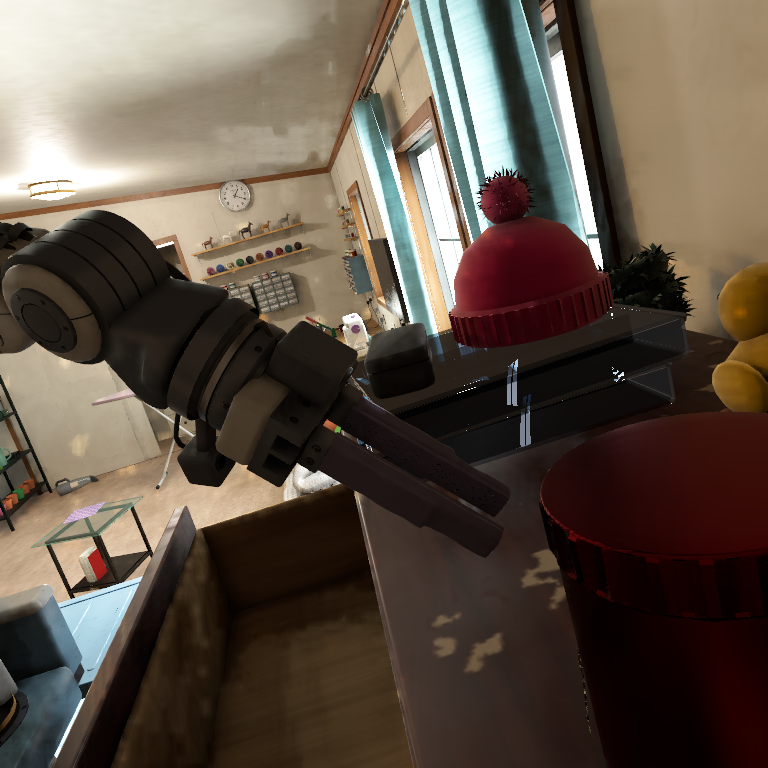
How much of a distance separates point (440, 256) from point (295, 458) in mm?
2521

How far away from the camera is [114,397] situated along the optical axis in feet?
17.76

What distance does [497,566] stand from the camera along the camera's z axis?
17.01 inches

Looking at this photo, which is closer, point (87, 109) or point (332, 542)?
point (332, 542)

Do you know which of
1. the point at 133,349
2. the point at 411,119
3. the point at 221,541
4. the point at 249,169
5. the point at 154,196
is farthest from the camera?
the point at 154,196

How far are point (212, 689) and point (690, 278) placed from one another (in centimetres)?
77.0

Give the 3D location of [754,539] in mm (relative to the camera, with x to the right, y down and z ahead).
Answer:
(99, 41, 169)

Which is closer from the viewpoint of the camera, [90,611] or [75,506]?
[90,611]

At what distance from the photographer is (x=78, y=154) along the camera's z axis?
3.61 m

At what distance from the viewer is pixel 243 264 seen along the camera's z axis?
614.2 centimetres

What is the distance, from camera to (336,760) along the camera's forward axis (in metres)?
0.55

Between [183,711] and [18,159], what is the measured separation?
12.381ft

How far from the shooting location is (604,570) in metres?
0.19

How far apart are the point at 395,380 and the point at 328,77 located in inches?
101.14

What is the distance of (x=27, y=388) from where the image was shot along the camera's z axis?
20.520 ft

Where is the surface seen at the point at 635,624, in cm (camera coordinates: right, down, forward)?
(7.5, 7.2, 19.0)

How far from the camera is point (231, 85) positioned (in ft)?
8.67

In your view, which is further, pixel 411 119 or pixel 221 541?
pixel 411 119

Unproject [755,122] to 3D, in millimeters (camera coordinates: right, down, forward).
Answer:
(382, -269, 651)

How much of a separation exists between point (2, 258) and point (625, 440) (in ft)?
1.06

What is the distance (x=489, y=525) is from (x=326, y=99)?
3251 mm

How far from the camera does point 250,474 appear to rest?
5.26 meters

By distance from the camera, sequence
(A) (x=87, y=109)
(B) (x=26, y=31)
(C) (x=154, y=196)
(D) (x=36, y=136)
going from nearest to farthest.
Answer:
(B) (x=26, y=31) < (A) (x=87, y=109) < (D) (x=36, y=136) < (C) (x=154, y=196)
